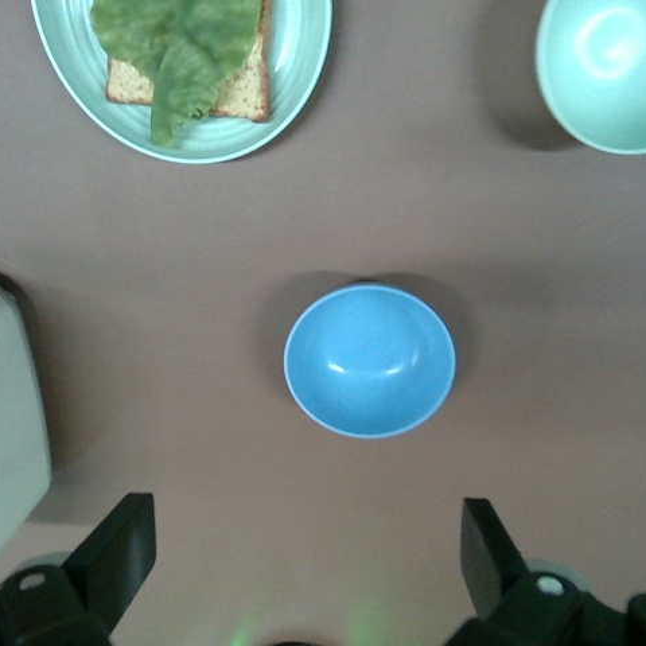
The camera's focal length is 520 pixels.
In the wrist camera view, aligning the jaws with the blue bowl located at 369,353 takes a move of 3.4 cm to the right and 1.5 cm up.
